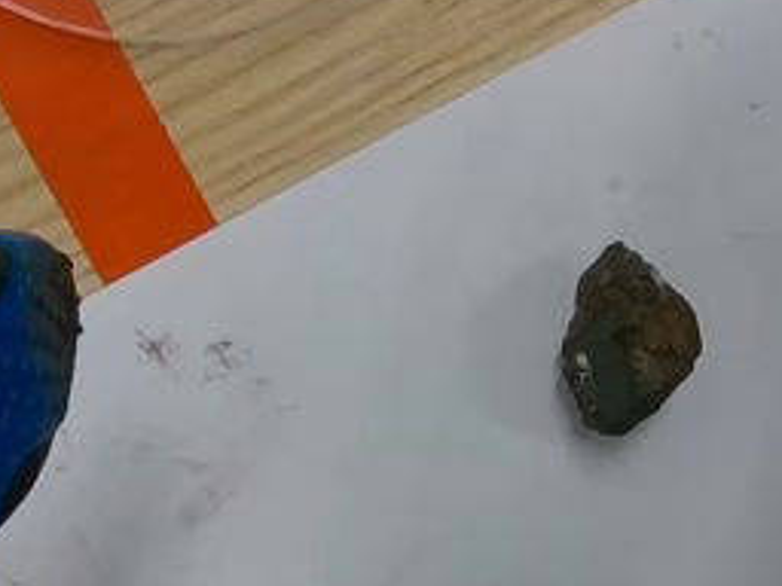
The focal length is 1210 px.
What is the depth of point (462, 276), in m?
0.20
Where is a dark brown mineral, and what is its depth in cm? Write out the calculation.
Location: (630, 346)
Opposite edges: (572, 389), (674, 287)
Size in the image = sqrt((674 - 572)^2 + (389 - 287)^2) = 144 px
Real size: about 2.2 cm
Distance from the camera = focal length * real size / size in the image = 1210 * 2.2 / 144 = 18.5 cm
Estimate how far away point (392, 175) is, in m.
0.19
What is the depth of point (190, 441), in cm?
19.1
